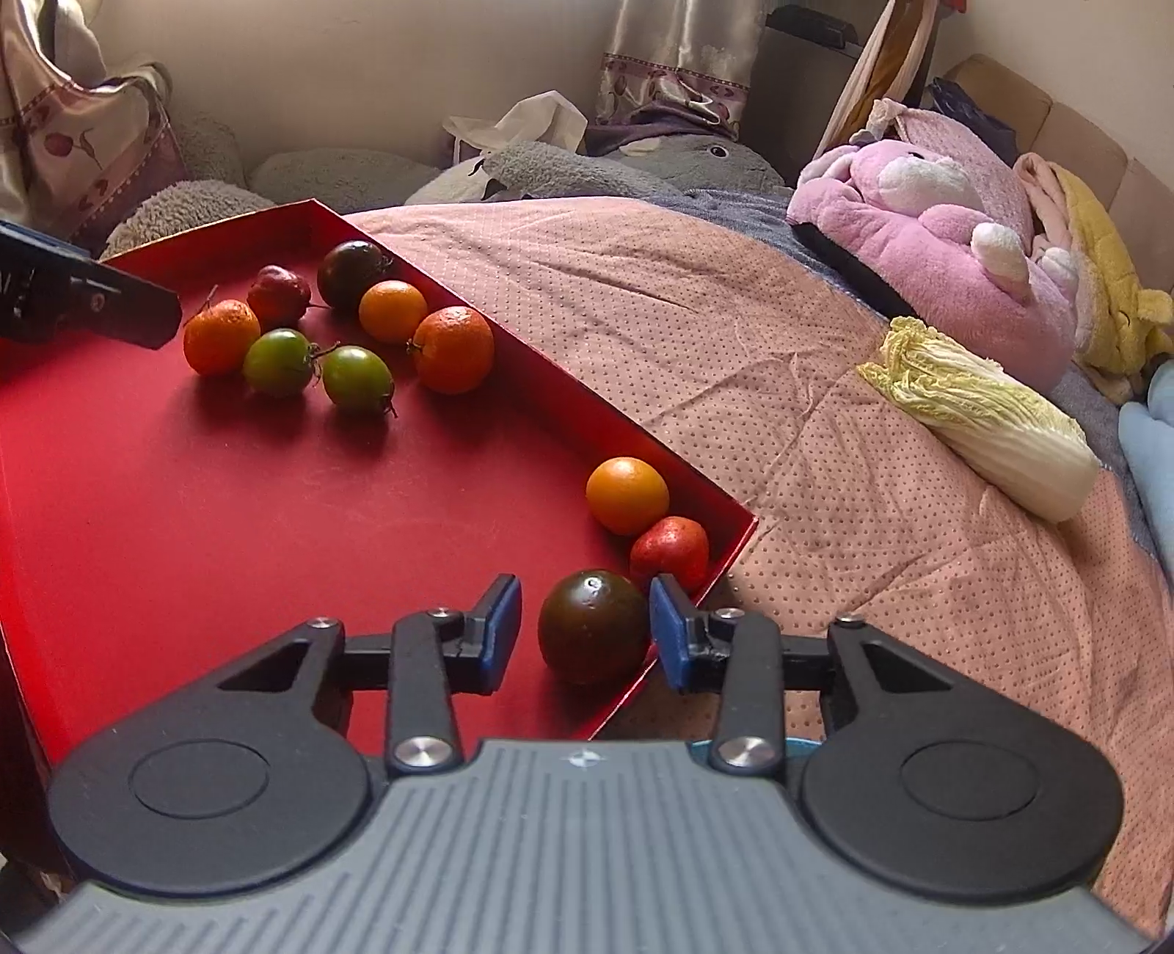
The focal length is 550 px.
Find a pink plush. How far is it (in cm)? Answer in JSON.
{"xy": [932, 213], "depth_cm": 42.6}
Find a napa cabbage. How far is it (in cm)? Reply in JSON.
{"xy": [984, 419], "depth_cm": 30.8}
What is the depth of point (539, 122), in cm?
102.8
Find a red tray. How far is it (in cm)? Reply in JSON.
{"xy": [221, 514], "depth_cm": 17.4}
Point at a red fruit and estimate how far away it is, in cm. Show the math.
Pixel: (670, 551)
Edge pixels: (630, 550), (709, 558)
Size in the image = sqrt((709 - 630)**2 + (558 - 550)**2) = 79 px
Real size ~ 2.9 cm
Distance = focal length * real size / size in the image = 550 * 2.9 / 79 = 20.2 cm
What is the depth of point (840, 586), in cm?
23.0
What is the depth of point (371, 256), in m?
0.261
